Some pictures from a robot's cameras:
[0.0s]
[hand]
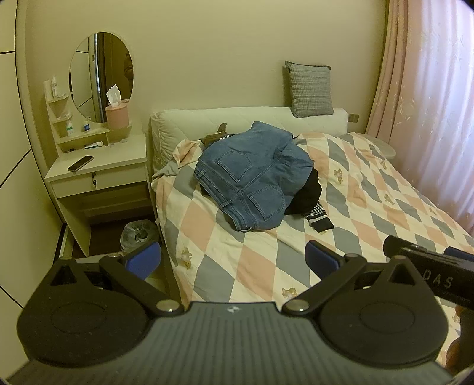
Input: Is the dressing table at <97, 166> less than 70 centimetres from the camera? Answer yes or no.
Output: no
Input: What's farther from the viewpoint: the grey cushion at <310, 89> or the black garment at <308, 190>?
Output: grey cushion
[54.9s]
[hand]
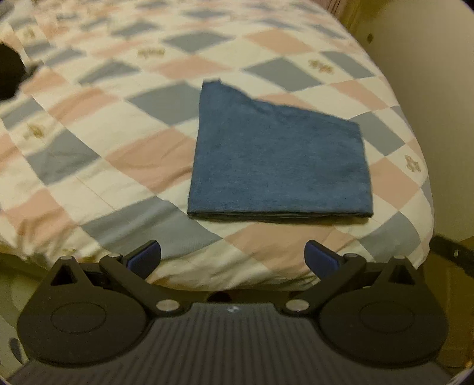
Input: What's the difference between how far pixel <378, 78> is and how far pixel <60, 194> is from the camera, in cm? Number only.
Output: 27.5
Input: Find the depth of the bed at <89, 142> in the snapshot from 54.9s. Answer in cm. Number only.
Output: 35.9
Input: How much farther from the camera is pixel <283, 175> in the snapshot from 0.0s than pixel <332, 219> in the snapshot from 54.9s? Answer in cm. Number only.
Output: 52.3
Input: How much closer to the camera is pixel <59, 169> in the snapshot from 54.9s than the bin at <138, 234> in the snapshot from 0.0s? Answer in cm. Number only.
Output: 104.0
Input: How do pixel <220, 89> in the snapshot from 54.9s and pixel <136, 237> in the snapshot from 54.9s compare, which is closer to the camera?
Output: pixel <136, 237> in the snapshot from 54.9s
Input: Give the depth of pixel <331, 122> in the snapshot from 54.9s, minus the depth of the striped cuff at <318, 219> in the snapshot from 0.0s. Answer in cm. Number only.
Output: -49.7
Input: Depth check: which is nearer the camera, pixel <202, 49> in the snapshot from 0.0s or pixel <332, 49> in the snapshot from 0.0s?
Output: pixel <202, 49> in the snapshot from 0.0s
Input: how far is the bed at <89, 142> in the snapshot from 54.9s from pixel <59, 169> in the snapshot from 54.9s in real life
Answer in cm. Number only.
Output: 8.5
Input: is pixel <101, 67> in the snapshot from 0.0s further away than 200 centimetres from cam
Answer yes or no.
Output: no
